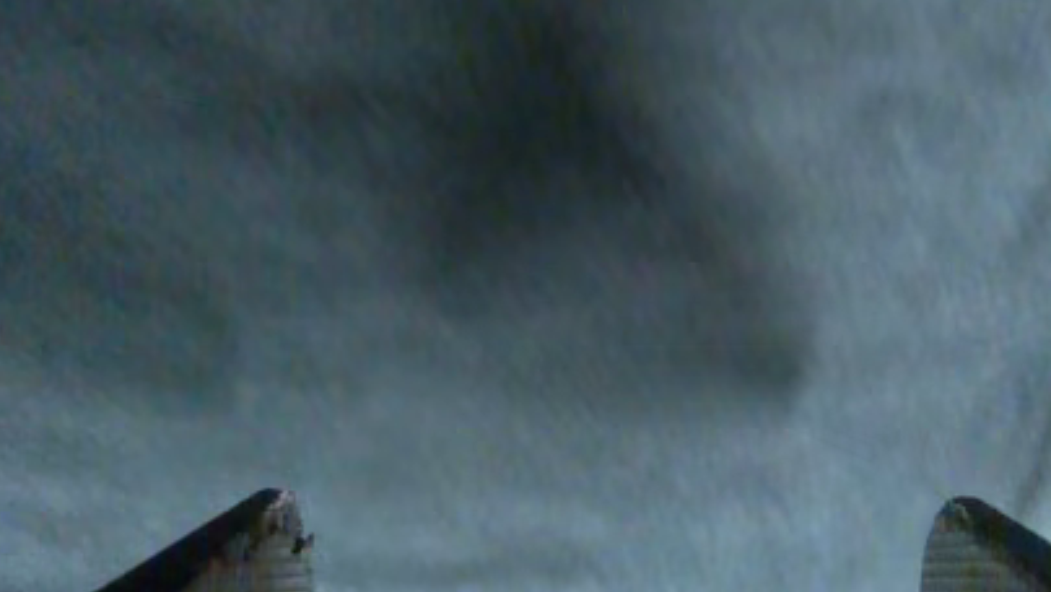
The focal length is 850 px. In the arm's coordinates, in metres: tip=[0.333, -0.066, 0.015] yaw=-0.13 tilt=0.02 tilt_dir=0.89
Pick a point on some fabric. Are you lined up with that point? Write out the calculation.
Fabric: pixel (626, 219)
Where the gripper would land: (613, 408)
Offset right in the image: about 0.001 m
Offset up in the image: about 0.028 m
Image right, in the arm's axes = (cos(yaw), sin(yaw)) = (cos(-0.13), sin(-0.13)) = (0.992, -0.130)
Image up, in the arm's axes = (-sin(yaw), cos(yaw)) = (0.130, 0.992)
Move = offset right * image right + offset up * image up = 0.001 * (0.992, -0.130) + 0.028 * (0.130, 0.992) = (0.005, 0.028) m
Target = tip + move = (0.333, -0.066) + (0.005, 0.028) = (0.338, -0.038) m
Length of the move = sqrt(0.005^2 + 0.028^2) = 0.028 m
Lined up (within 0.02 m)? 0.028 >= 0.02, so no
